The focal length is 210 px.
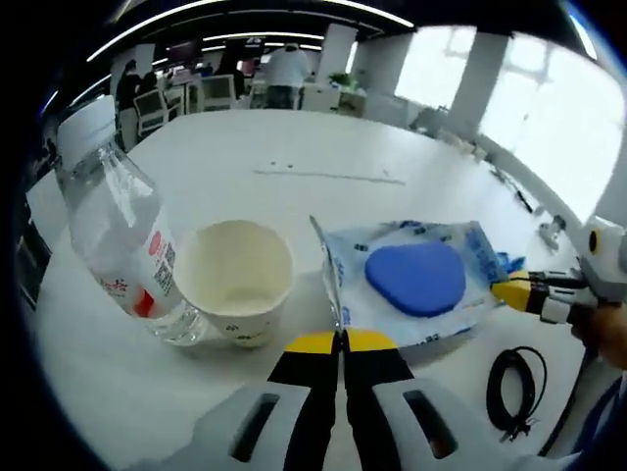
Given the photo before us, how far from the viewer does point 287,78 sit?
181.2 cm

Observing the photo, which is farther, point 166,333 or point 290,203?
point 290,203

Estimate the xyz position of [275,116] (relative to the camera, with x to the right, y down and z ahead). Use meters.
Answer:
(-0.211, -0.457, 0.634)

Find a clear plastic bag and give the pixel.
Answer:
(410,280)

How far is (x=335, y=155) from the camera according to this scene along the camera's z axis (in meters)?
0.43

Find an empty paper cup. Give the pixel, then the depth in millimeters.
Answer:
[235,280], 147 millimeters

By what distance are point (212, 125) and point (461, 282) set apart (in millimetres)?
734

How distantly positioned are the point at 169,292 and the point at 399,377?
119 mm

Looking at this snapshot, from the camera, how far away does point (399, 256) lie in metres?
0.17

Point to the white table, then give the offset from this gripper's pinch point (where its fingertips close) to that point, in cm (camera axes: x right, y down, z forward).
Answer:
(323, 146), offset (-2.1, -27.9, 33.8)

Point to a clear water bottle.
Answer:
[121, 246]

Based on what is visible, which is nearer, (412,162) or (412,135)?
(412,162)

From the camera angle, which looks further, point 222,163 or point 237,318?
point 222,163

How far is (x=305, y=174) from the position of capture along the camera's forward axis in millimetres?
348

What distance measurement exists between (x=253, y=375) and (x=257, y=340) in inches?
1.38

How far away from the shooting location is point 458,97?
1989 millimetres

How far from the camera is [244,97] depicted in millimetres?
1884

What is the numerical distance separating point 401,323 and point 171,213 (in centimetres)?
30.3

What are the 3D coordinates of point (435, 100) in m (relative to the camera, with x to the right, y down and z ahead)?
(1.659, -2.305, 2.507)

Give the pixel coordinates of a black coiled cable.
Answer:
(518,388)

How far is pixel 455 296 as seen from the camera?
0.522 feet

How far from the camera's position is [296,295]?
0.611 feet
